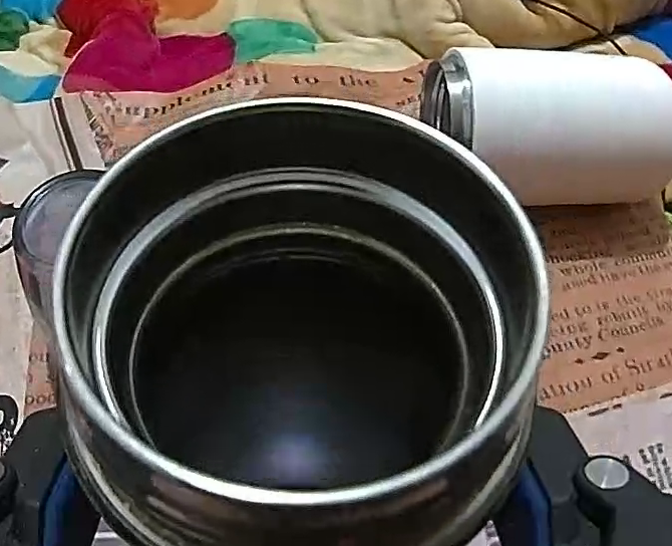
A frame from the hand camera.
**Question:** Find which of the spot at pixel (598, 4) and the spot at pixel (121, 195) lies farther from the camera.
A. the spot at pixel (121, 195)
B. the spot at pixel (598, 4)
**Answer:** B.

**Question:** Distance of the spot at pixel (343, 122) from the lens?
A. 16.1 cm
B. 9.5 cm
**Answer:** B.

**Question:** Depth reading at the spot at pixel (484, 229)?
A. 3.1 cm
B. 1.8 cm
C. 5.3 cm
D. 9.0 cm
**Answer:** D.

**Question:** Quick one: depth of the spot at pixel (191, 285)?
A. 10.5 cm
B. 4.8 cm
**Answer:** A.

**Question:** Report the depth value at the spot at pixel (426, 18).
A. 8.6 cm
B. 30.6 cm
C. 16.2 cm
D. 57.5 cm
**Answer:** D.

